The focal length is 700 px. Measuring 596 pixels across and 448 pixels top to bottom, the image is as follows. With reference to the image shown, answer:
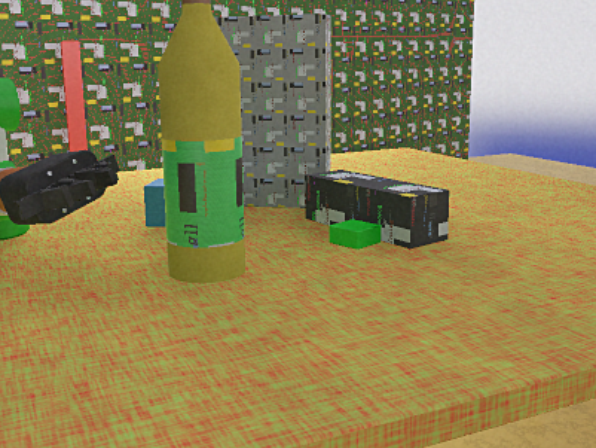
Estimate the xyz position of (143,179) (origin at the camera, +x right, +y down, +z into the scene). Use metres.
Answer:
(-0.310, -0.090, 1.388)

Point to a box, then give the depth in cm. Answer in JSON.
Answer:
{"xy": [379, 204], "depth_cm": 91.0}

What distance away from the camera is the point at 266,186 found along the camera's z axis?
1.117 m

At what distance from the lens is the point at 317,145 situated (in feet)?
3.565

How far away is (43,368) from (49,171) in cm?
24.3

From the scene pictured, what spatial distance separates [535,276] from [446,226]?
0.539 ft

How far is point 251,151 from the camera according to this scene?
3.631 feet

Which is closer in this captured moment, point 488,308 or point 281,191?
point 488,308

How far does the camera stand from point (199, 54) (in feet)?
2.318

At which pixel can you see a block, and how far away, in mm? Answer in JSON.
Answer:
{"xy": [354, 234], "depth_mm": 878}

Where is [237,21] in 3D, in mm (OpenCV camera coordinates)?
(-94, -311, 1062)

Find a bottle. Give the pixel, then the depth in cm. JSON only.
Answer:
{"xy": [201, 148], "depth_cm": 72.4}

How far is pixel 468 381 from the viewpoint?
0.532 metres

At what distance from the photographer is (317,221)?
1.022 metres

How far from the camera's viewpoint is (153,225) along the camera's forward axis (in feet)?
3.292

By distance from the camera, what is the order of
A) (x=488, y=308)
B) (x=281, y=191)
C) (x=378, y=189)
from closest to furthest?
(x=488, y=308) → (x=378, y=189) → (x=281, y=191)

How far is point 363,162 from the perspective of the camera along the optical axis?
5.095 ft

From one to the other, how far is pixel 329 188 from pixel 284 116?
0.165 meters

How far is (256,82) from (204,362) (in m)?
0.611
